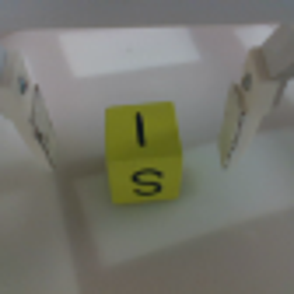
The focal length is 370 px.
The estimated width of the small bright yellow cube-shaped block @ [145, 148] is 3.1 centimeters.
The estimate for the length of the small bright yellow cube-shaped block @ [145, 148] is 4.4 centimeters.
